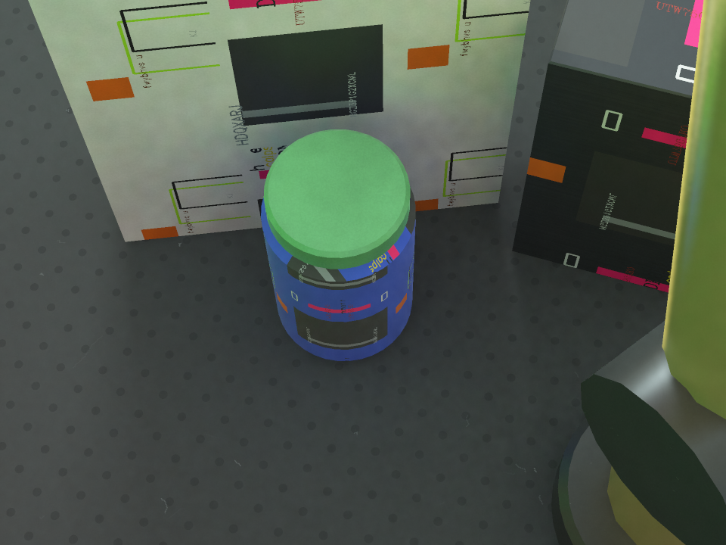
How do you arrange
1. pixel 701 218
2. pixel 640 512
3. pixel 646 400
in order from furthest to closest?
pixel 640 512 > pixel 646 400 > pixel 701 218

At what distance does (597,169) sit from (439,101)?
0.259 ft

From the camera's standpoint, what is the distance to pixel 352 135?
23.06 inches

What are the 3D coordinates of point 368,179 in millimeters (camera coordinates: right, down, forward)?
(2, -41, 576)

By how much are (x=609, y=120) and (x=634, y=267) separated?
0.424 feet

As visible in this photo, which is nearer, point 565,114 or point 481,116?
point 565,114

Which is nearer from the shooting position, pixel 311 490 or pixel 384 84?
pixel 384 84

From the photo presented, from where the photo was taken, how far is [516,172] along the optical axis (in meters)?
0.71

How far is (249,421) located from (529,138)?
0.723 ft

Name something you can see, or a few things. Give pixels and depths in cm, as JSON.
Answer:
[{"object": "jar", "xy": [340, 243], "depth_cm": 56.3}]

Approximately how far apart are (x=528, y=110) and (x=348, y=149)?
182 mm

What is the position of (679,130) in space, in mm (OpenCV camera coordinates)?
(133, -59, 551)

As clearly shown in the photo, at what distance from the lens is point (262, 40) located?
55.1 centimetres

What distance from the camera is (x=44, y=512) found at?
2.095 ft

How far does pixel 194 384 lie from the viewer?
2.183ft

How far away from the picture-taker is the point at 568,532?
1.963ft

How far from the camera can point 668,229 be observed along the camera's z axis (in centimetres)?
62.5

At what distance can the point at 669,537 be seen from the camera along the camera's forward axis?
1.846 ft
